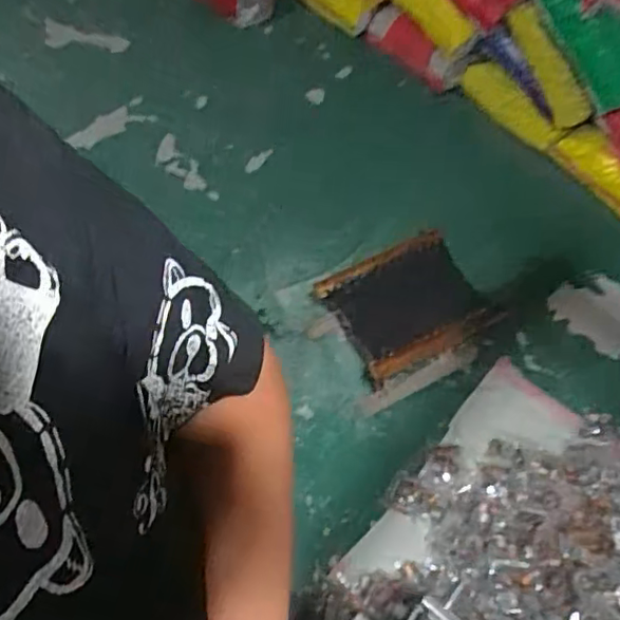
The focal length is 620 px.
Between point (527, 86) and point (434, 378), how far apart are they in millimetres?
885

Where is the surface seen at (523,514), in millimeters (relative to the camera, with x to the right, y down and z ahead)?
(428, 415, 1306)

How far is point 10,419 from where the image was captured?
0.610 ft

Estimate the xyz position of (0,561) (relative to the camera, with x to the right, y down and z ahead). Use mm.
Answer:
(-90, 73, 172)

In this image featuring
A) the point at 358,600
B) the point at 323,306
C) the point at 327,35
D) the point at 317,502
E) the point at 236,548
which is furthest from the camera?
the point at 327,35

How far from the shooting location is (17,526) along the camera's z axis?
17.8 cm

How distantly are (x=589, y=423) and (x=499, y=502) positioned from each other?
336 mm

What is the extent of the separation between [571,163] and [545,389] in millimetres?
703

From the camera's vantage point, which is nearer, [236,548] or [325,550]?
[236,548]

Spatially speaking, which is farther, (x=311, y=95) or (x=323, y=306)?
(x=311, y=95)

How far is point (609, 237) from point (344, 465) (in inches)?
43.04

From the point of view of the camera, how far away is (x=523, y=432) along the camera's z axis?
1.486 metres

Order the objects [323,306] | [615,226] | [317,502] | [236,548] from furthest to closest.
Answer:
[615,226] → [323,306] → [317,502] → [236,548]

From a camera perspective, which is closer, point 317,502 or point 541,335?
point 317,502

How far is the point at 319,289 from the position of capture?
1393 millimetres

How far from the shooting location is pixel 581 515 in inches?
51.99

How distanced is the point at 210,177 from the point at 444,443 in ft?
3.507

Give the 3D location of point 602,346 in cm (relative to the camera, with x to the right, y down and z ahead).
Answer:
(70.6, 9.0, 159.0)

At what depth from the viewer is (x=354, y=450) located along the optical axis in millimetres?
1444

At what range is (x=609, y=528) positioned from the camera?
4.289 feet

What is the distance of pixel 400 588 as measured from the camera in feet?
4.172

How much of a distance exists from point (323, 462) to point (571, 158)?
3.718 ft

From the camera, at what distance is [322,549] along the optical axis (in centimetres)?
133.6
